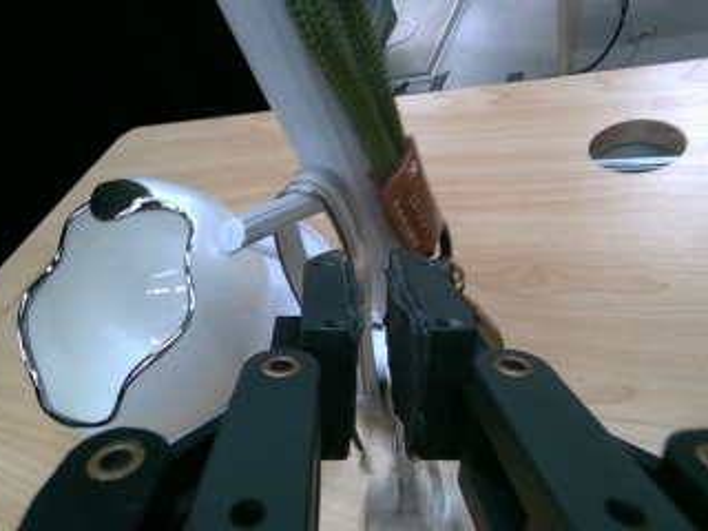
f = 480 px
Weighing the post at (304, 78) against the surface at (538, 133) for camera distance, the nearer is the post at (304, 78).
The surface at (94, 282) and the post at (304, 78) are 236mm apart.
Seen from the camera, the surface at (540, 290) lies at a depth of 253mm.
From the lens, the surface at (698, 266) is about 234mm away.
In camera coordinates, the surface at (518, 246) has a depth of 275mm.
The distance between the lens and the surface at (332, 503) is 218mm.
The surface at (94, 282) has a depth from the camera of 274mm.
